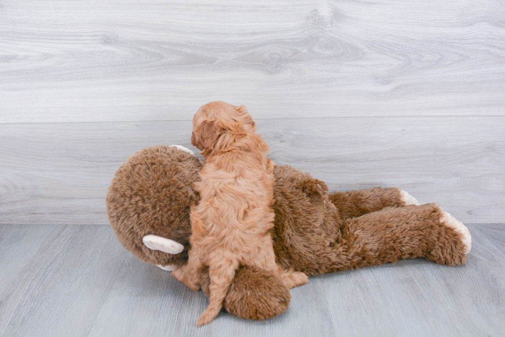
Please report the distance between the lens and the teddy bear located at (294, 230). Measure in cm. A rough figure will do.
69 cm

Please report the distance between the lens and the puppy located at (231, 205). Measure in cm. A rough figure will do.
62 cm

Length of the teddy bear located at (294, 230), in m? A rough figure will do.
0.57 m

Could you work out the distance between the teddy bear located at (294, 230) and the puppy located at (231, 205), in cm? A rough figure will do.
13 cm

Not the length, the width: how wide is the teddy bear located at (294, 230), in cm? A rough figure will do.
24 cm

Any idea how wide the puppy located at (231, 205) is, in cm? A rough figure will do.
12 cm

